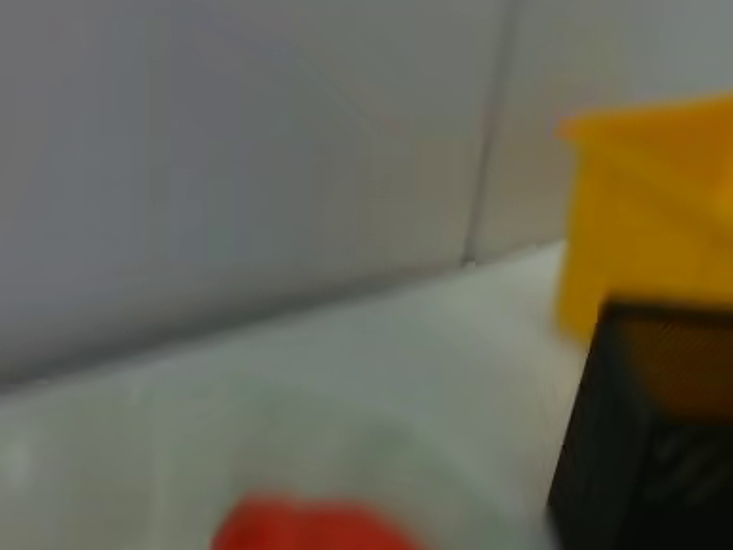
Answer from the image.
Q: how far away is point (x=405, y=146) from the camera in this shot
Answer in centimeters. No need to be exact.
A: 57 cm.
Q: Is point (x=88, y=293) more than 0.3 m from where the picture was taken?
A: Yes.
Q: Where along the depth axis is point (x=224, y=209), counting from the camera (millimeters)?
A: 530 mm.
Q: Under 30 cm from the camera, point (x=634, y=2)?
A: No.
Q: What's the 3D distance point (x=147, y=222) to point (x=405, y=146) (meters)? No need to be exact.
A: 0.14 m.
